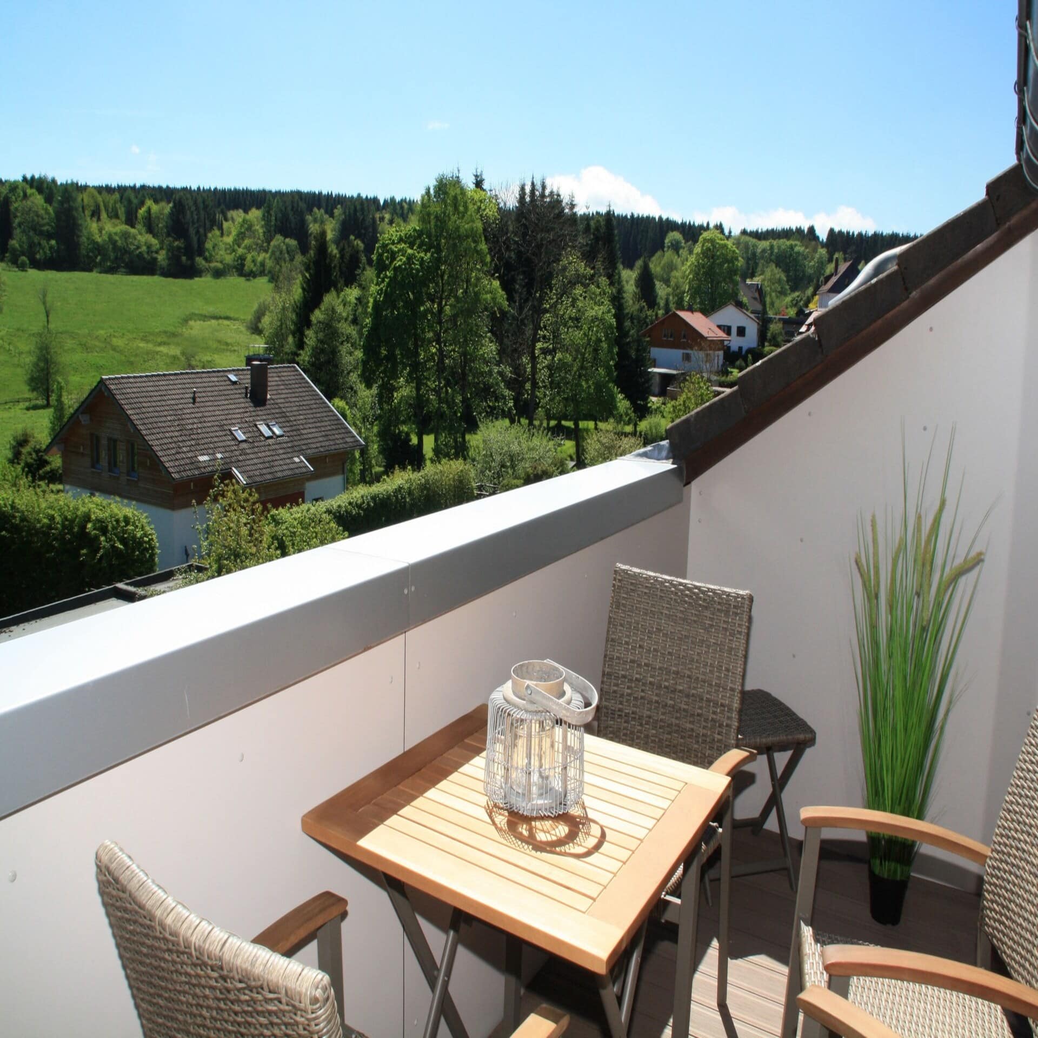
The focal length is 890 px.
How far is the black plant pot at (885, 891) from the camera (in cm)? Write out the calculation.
Edge pixels: (869, 864), (897, 925)
Actual size ≈ 17.4 cm
Apparent size = √((897 − 869)² + (925 − 864)²) = 67 px
Distance from the camera = focal length × actual size ÷ apparent size = 890 × 17.4 ÷ 67 = 231.1 cm
